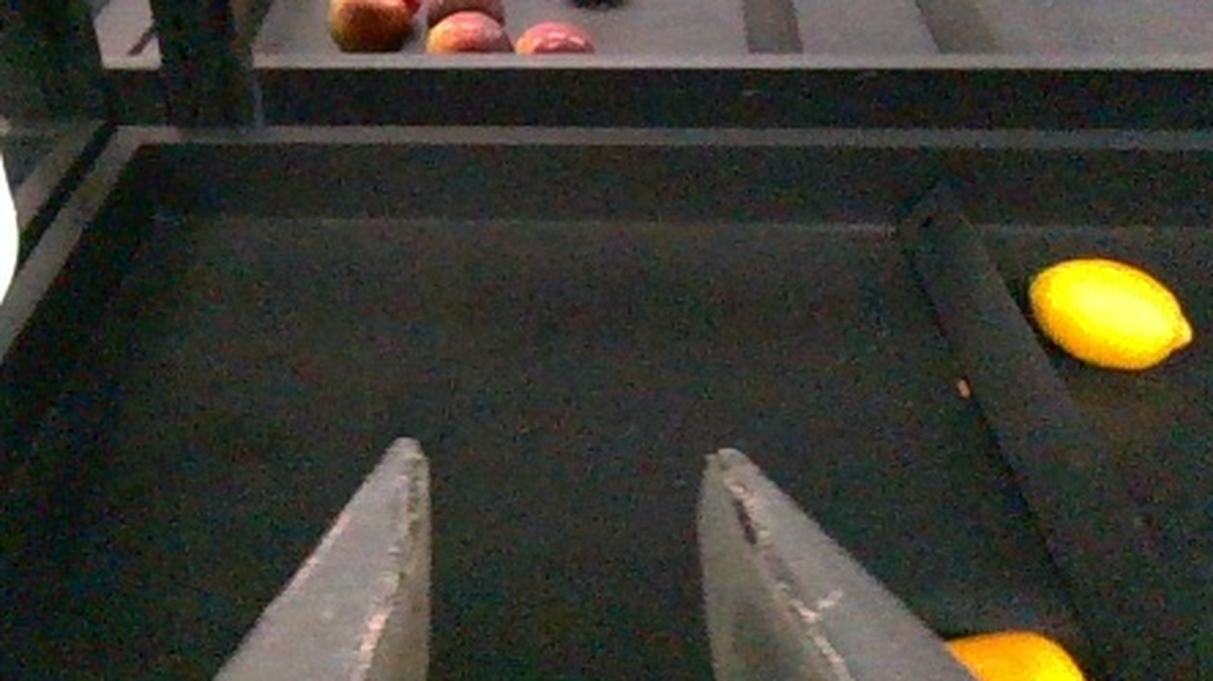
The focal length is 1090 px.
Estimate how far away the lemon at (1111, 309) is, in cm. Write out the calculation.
True size ≈ 6.9 cm
Opposite edges: (1098, 365), (1123, 264)
Size in pixels = sqrt((1123 - 1098)^2 + (365 - 264)^2) = 104 px
Depth = focal length * true size / size in pixels = 1090 * 6.9 / 104 = 72.3 cm
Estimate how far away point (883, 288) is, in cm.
78.6
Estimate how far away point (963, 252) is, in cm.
76.0
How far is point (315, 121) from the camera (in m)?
0.935
